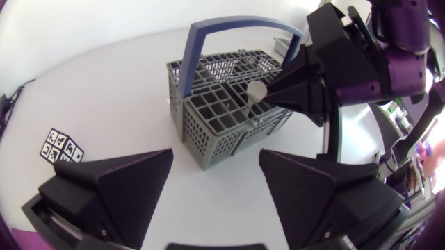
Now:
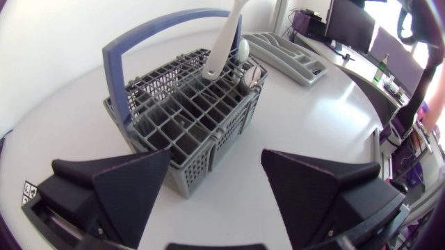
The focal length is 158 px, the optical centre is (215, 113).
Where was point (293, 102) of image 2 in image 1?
hidden
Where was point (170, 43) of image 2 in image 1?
hidden
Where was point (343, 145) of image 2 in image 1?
[347, 156]
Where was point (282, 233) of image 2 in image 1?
hidden
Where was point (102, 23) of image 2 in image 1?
out of view
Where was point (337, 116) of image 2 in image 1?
[348, 131]
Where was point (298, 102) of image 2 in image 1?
hidden
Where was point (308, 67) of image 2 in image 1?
hidden
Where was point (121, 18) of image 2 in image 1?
out of view
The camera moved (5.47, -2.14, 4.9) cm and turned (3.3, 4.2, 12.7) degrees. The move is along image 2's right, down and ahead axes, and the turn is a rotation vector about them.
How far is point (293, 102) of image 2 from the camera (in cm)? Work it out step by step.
Same point in image 1: hidden, so can't triangulate
Depth: about 39.6 cm
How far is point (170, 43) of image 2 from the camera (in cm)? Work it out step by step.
Same point in image 1: hidden, so can't triangulate
Depth: about 61.3 cm
